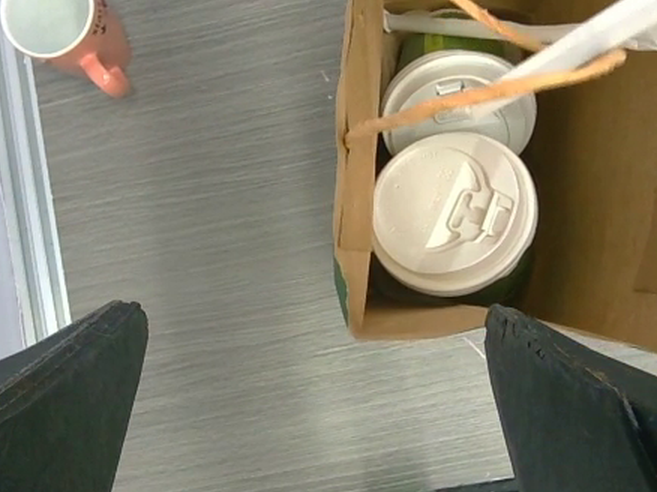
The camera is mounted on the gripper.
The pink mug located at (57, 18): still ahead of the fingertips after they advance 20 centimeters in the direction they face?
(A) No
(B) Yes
(B)
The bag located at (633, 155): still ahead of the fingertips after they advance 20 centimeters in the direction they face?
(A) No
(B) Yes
(A)
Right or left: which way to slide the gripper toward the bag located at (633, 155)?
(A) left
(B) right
(B)
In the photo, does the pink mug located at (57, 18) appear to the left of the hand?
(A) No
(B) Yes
(B)
